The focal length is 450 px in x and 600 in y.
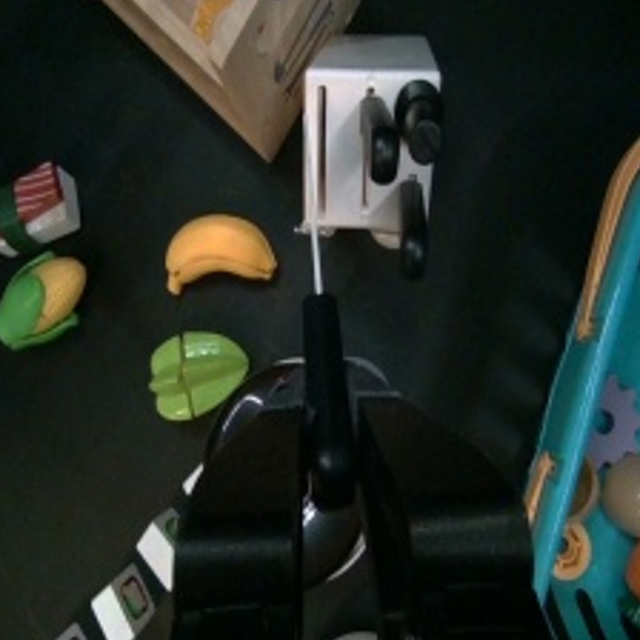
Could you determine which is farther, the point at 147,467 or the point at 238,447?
the point at 147,467

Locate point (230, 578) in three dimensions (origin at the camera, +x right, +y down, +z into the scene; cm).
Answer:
(-1.4, 3.1, 7.0)

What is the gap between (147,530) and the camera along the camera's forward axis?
1.191 ft

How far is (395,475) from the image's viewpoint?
0.269 ft

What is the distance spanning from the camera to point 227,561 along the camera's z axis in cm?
7.0

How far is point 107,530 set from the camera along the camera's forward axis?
36.7 cm

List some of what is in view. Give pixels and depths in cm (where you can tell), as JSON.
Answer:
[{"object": "banana", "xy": [218, 250], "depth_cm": 33.8}, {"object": "holder", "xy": [367, 98], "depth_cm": 22.5}, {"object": "cleaver", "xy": [318, 355]}]

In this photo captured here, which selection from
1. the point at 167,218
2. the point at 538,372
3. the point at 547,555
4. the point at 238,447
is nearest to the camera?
the point at 238,447

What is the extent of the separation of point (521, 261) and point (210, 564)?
1.054 feet

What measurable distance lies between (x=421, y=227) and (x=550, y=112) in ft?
0.661

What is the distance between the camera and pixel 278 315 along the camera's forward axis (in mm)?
358

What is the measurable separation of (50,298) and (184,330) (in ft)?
0.350

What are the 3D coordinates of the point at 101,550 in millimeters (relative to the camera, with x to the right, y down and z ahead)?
(-184, 145, 367)

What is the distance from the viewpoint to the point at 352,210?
0.249 meters

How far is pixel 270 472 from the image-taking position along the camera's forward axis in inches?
3.32

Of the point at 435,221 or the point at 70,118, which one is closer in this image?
the point at 435,221

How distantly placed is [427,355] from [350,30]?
8.06 inches

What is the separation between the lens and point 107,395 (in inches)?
14.72
